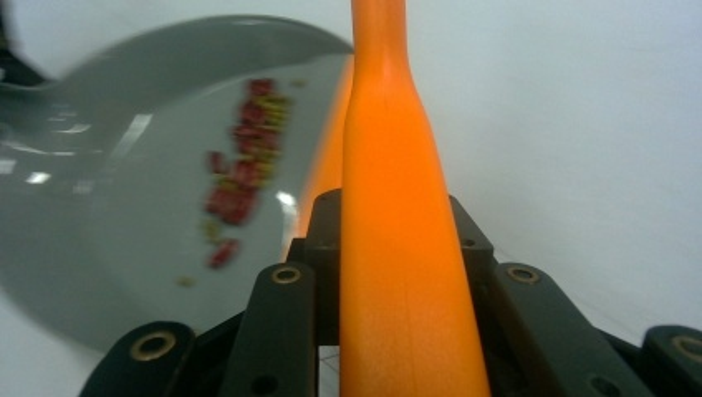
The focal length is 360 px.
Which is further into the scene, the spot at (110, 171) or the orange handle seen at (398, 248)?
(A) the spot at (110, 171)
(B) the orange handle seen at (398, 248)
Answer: A
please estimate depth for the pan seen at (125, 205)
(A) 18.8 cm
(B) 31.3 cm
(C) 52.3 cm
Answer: A
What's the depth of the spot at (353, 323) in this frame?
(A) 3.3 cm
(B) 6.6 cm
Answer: B
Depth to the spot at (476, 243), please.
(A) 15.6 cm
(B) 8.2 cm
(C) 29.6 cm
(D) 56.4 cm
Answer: B
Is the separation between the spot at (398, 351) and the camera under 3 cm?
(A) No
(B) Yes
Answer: A
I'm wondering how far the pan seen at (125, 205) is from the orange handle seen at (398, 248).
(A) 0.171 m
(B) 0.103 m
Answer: A
